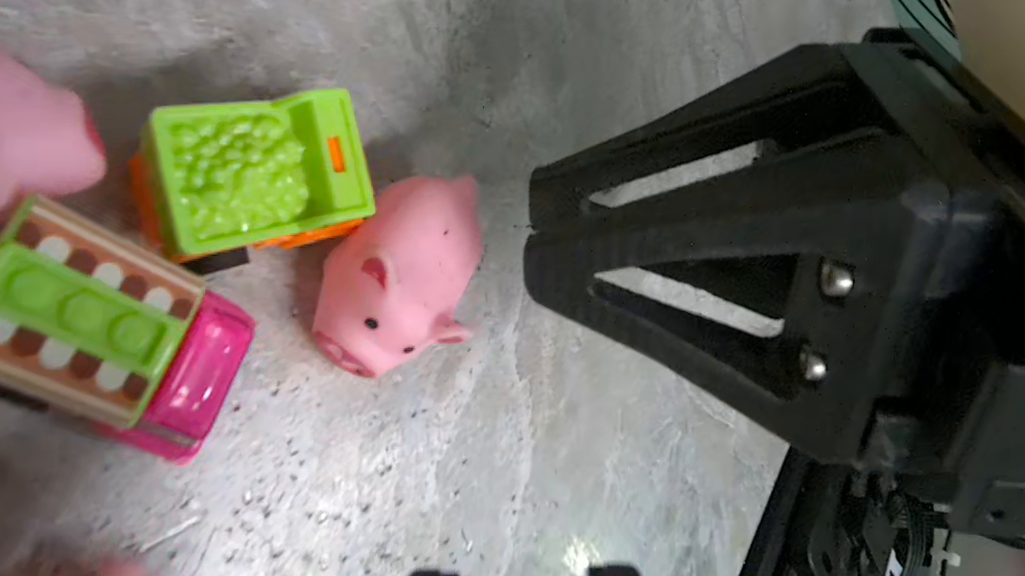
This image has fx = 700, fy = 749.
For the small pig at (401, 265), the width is 3cm.
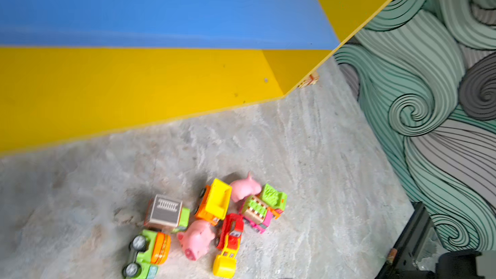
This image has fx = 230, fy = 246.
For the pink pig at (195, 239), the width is 4cm.
